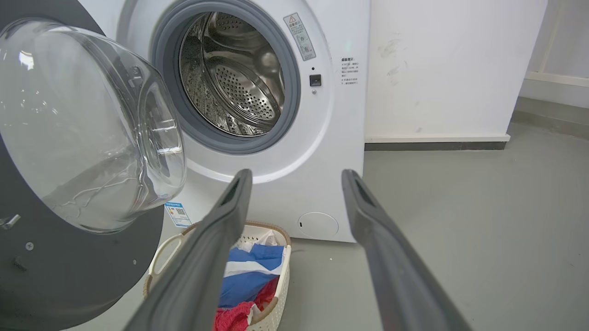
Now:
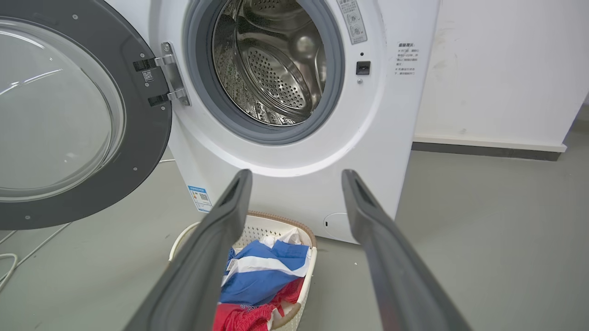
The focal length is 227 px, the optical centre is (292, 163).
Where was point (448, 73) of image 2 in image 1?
[400, 79]
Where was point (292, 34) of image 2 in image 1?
[256, 51]
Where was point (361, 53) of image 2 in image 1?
[312, 68]
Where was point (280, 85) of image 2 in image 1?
[249, 99]
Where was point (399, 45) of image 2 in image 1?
[342, 59]
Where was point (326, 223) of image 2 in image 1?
[300, 224]
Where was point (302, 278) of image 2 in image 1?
[278, 276]
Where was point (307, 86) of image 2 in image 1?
[274, 98]
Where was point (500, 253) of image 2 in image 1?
[458, 235]
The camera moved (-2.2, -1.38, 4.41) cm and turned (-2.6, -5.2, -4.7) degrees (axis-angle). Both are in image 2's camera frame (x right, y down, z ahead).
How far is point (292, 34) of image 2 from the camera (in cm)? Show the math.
Match in image 1: (256, 51)
Lens distortion: small
Corrected for the turn = (256, 51) rotated by (2.6, 5.2, 4.7) degrees = (286, 37)
Disparity in x = 286 - 292 = -6 px, too small to triangulate
Depth by eye ≈ 73.0 cm
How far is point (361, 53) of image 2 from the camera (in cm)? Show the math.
Match in image 1: (312, 68)
Lens distortion: small
Corrected for the turn = (312, 68) rotated by (2.6, 5.2, 4.7) degrees = (342, 57)
Disparity in x = 342 - 361 = -19 px
Pixels from centre = 342 - 292 = 50 px
Depth = (focal length · move right - pixels from centre · move ahead) / disparity = (227 · (-2.2) - 50 · 4.41) / (-19) = (-499.4 - 220.5) / (-19) = -719.9 / (-19) = 37.9 cm
